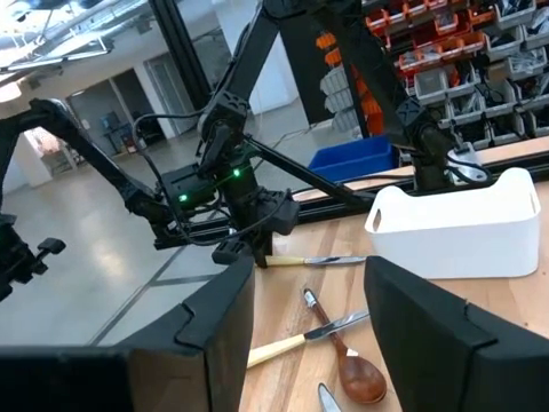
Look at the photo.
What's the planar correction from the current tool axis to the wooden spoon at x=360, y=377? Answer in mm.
right by 76 millimeters, down by 225 millimeters
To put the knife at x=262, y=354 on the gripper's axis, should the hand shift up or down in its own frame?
down
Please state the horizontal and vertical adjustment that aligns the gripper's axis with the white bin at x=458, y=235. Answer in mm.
right by 202 millimeters, down by 121 millimeters
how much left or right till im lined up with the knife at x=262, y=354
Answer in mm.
left by 23 millimeters
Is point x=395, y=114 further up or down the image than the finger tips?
up
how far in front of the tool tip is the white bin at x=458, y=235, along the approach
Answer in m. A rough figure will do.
0.29 meters
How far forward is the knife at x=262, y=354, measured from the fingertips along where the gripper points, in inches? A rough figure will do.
10 inches
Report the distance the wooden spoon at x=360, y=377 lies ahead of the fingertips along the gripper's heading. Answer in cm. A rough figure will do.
19 centimeters
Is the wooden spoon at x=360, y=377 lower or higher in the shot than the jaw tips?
lower
